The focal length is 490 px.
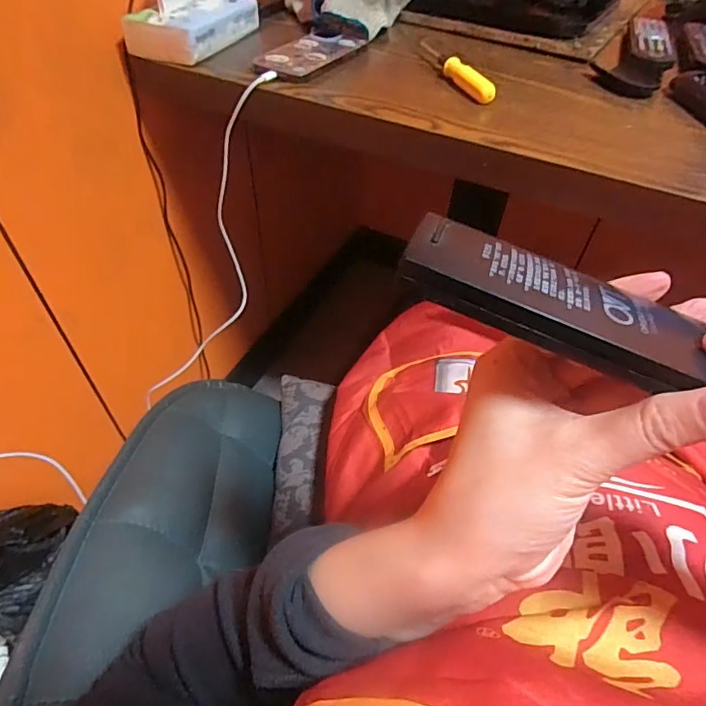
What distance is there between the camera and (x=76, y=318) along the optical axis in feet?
2.149

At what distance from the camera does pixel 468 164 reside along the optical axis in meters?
0.483

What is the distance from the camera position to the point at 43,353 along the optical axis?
2.030ft

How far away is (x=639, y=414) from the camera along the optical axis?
0.502 ft

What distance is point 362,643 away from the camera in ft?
0.662

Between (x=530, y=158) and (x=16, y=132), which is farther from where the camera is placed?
(x=16, y=132)

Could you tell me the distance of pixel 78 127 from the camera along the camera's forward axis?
0.550 meters

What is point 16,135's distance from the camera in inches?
19.37

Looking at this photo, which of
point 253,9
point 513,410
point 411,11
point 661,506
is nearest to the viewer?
point 513,410

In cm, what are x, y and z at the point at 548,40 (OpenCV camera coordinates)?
(23.9, -38.1, 60.4)

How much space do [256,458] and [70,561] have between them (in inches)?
7.84

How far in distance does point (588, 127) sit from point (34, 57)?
1.766 ft

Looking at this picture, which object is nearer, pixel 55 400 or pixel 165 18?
pixel 165 18

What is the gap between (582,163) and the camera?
0.434 meters

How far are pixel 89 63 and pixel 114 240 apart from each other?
0.701ft

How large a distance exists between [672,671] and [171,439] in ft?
1.204

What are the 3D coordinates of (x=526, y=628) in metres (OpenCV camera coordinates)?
(0.070, 0.110, 0.198)

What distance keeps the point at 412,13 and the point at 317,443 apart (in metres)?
0.575

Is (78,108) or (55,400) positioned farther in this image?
(55,400)

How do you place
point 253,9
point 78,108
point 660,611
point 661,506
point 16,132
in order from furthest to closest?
point 253,9 → point 78,108 → point 16,132 → point 661,506 → point 660,611

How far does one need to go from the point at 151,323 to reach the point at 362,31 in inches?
19.85

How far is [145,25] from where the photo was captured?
1.698 feet

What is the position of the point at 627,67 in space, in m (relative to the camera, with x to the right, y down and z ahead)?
(0.318, -0.331, 0.573)
